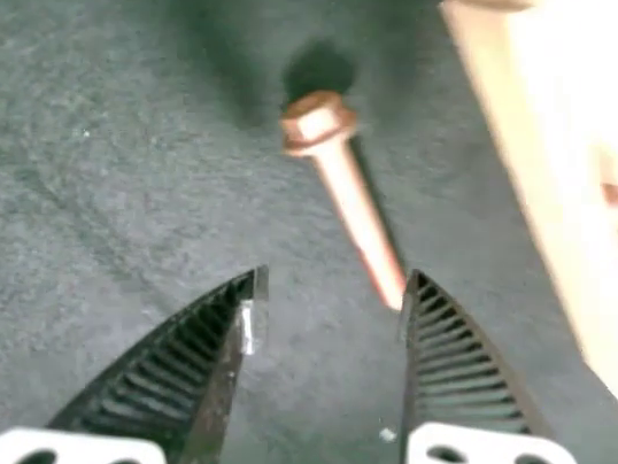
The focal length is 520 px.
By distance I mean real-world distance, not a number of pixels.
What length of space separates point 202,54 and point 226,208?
0.144ft

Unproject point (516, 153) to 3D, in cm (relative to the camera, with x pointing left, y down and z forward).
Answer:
(-5.5, -2.1, 13.9)

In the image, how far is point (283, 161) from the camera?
0.493 ft

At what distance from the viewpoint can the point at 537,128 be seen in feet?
0.38

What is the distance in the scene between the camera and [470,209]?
163 millimetres

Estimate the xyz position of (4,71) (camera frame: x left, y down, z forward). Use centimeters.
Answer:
(7.9, -4.1, 13.4)

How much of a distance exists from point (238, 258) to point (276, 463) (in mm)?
85

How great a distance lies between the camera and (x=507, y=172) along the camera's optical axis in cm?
15.8

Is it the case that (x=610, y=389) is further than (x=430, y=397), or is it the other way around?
(x=610, y=389)

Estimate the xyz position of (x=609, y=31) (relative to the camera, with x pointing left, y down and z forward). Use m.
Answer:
(-0.082, -0.055, 0.142)

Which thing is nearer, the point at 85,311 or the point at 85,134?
the point at 85,134

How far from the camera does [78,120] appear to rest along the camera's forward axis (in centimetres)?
14.0

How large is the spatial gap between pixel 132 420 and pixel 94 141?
0.09 m

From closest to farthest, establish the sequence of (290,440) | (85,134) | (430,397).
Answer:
1. (430,397)
2. (85,134)
3. (290,440)

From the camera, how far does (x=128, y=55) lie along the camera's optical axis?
0.14m

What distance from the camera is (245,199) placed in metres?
0.15

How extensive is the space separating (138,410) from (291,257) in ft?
0.27

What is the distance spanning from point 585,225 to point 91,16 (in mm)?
131

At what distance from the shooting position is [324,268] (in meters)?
0.17

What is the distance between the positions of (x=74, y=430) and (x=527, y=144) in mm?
112

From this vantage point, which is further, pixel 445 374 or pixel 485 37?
pixel 485 37

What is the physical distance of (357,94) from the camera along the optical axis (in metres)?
0.14

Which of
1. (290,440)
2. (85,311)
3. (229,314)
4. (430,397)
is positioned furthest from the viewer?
(290,440)
